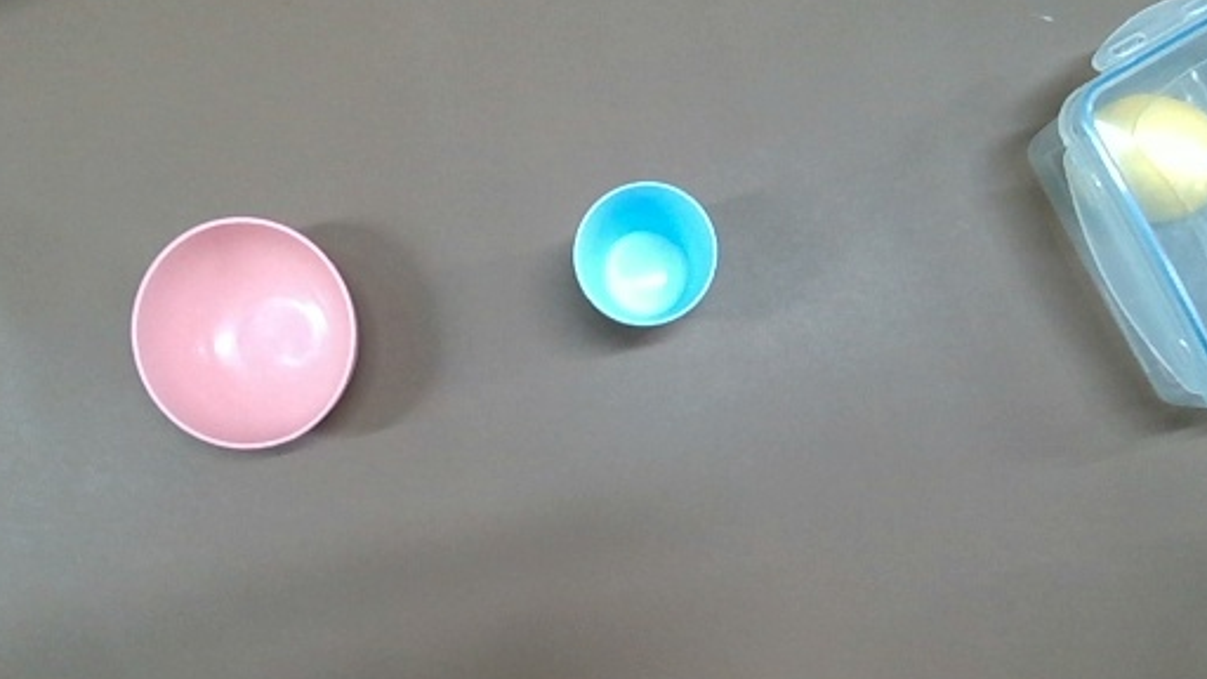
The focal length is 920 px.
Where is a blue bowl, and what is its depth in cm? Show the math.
Position in the image: (647, 241)
Edges: (594, 304), (696, 203)
Span in the image = √((696 - 594)² + (304 - 203)²) = 144 px
Real span ≈ 8.2 cm
Distance from the camera = focal length · real span / span in the image = 920 · 8.2 / 144 = 52.4 cm
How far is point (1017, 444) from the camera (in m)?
0.559
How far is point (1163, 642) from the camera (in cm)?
56.3
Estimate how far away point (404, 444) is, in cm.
58.1
